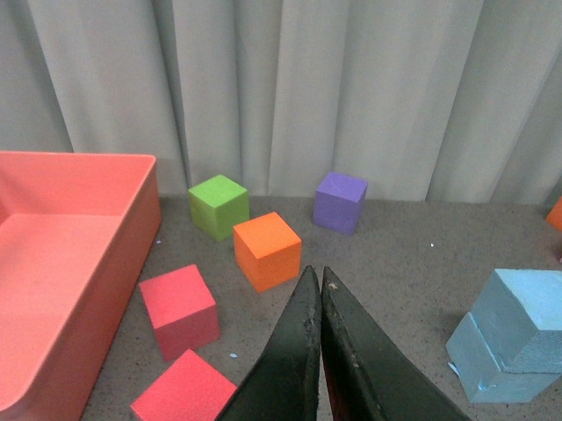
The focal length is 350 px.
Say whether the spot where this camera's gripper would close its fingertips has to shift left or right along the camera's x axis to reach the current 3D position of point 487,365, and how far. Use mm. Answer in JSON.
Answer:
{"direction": "right", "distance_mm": 170}

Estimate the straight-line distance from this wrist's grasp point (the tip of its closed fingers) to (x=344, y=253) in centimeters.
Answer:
39.2

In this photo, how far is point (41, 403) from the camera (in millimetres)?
238

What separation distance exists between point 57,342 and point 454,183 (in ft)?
1.918

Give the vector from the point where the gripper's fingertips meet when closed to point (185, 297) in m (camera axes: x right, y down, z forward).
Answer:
(-0.101, 0.060, 0.233)

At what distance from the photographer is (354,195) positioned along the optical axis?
19.20 inches

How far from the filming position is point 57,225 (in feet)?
1.652

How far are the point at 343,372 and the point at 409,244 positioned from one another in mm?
467

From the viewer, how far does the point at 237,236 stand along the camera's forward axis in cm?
42.2

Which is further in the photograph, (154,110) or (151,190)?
(154,110)

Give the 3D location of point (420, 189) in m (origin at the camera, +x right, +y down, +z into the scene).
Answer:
(0.233, -0.044, 0.582)

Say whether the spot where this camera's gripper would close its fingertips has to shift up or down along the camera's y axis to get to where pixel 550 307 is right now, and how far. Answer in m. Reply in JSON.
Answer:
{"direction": "down", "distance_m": 0.051}

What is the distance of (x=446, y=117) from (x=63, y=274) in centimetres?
55.9

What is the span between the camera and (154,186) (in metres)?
0.472

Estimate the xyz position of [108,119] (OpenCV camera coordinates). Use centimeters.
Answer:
(-25.2, -14.1, 51.1)

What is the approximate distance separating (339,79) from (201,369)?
392mm

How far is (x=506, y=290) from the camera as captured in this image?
0.924 ft

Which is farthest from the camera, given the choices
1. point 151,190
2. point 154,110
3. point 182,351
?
point 154,110

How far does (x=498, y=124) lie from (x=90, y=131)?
0.605 meters

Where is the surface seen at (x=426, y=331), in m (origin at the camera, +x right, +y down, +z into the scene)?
(0.162, 0.129, 0.386)

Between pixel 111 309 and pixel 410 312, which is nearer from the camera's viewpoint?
pixel 111 309

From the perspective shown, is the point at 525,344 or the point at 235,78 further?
the point at 235,78

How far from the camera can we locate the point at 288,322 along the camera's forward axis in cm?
7.5

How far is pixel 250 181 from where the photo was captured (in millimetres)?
586

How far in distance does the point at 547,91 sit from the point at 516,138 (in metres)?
0.073

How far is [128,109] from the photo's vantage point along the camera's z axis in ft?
1.643

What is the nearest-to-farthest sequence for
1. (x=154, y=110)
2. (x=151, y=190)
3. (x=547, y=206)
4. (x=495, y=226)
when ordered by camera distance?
1. (x=151, y=190)
2. (x=154, y=110)
3. (x=495, y=226)
4. (x=547, y=206)
